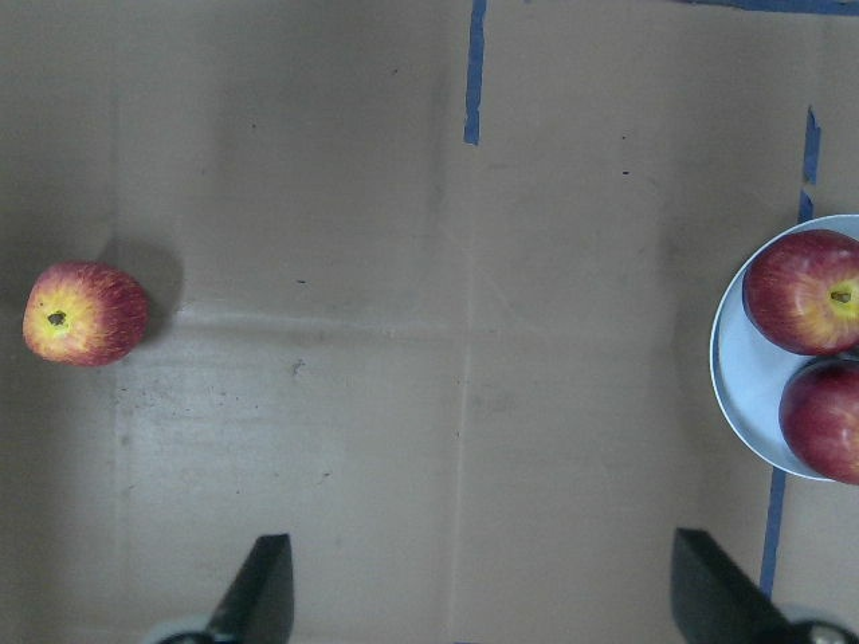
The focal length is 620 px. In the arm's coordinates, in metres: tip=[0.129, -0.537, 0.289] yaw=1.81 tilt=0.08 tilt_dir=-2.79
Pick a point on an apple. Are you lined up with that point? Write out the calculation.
Apple: pixel (87, 307)
Spot straight below the gripper: (456, 394)
Error right in the image ~ -0.232 m
Error up in the image ~ 0.067 m
Image right, in the arm's axes = (cos(yaw), sin(yaw)) = (cos(1.81), sin(1.81)) = (-0.237, 0.972)
Image up, in the arm's axes = (-sin(yaw), cos(yaw)) = (-0.972, -0.237)
Move = error right * image right + error up * image up = -0.232 * (-0.237, 0.972) + 0.067 * (-0.972, -0.237) = (-0.010, -0.241) m
Target = tip + move = (0.129, -0.537) + (-0.010, -0.241) = (0.119, -0.778) m
Distance to move = sqrt((-0.010)**2 + (-0.241)**2) = 0.241 m
Lined up (within 0.02 m)? 0.241 >= 0.02, so no
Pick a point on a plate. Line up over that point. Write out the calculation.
Plate: pixel (749, 369)
Spot straight below the gripper: (456, 394)
Error right in the image ~ 0.205 m
Error up in the image ~ 0.016 m
Image right, in the arm's axes = (cos(yaw), sin(yaw)) = (cos(1.81), sin(1.81)) = (-0.237, 0.972)
Image up, in the arm's axes = (-sin(yaw), cos(yaw)) = (-0.972, -0.237)
Move = error right * image right + error up * image up = 0.205 * (-0.237, 0.972) + 0.016 * (-0.972, -0.237) = (-0.064, 0.195) m
Target = tip + move = (0.129, -0.537) + (-0.064, 0.195) = (0.065, -0.342) m
Distance to move = sqrt((-0.064)**2 + 0.195**2) = 0.205 m
Lined up to begin with (within 0.02 m)? 0.205 >= 0.02, so no
